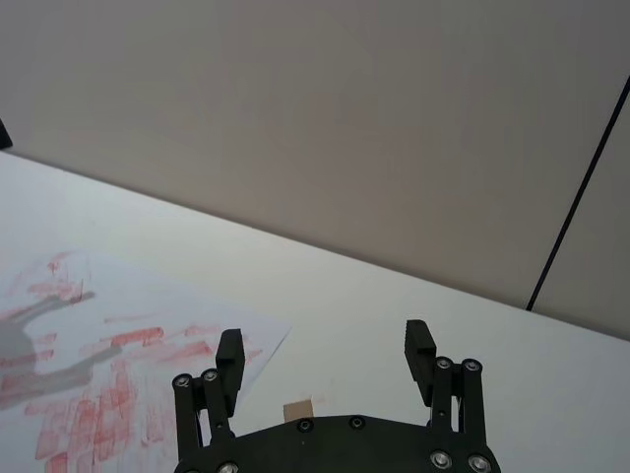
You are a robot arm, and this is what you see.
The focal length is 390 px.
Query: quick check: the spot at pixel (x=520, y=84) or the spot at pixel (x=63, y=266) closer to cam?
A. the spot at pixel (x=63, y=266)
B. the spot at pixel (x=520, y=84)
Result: B
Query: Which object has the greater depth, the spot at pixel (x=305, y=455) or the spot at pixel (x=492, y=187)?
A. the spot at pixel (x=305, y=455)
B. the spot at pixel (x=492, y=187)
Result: B
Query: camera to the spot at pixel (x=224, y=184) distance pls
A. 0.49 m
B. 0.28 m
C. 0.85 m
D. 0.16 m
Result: A
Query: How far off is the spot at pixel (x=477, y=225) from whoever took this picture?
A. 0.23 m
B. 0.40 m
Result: B
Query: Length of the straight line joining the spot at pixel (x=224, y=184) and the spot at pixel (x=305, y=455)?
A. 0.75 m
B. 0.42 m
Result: B
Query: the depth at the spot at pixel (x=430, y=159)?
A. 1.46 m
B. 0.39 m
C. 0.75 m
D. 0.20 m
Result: B
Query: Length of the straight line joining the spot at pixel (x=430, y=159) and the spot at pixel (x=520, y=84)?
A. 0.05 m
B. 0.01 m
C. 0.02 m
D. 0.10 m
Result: D
